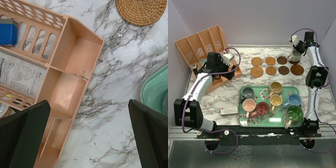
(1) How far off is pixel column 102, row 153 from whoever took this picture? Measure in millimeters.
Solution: 294 millimeters.
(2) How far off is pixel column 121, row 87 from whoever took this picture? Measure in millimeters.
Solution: 290 millimeters.
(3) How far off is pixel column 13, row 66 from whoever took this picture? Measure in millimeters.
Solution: 298 millimeters.
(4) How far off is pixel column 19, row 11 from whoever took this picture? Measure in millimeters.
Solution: 278 millimeters.
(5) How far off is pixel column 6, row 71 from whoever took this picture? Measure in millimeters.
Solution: 301 millimeters.
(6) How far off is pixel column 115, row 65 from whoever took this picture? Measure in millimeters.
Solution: 292 millimeters.
